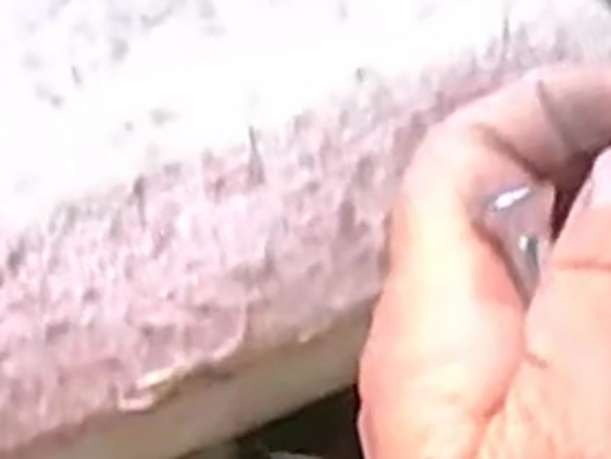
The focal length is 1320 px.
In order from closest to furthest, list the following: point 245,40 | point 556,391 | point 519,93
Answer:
1. point 556,391
2. point 519,93
3. point 245,40

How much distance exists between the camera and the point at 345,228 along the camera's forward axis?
22.7 centimetres

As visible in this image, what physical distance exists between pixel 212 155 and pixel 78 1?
0.146 feet

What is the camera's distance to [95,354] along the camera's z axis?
22.6 centimetres

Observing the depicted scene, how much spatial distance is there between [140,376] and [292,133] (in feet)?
0.159

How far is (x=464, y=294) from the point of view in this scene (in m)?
0.194

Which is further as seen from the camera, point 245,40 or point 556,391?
point 245,40

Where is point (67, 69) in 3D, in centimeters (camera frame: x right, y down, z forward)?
(-4.3, -2.9, 24.4)

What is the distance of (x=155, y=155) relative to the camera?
9.12 inches

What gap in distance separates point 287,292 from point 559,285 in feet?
0.187

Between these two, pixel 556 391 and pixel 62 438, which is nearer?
pixel 556 391

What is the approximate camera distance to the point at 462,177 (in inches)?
8.18

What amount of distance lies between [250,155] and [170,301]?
2.8 cm

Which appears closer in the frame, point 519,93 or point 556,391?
point 556,391

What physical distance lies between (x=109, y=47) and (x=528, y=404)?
0.111m

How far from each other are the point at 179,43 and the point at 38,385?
6.7 centimetres

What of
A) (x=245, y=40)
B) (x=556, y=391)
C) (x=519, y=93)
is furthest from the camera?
(x=245, y=40)

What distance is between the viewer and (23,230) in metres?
0.228

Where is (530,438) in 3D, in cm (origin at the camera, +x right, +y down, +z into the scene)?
(2.9, 2.7, 17.3)

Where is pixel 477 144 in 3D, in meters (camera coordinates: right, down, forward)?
(0.028, -0.014, 0.211)

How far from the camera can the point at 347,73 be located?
23.2cm

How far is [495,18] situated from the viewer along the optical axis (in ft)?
0.765

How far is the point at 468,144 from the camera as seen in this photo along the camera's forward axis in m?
0.211
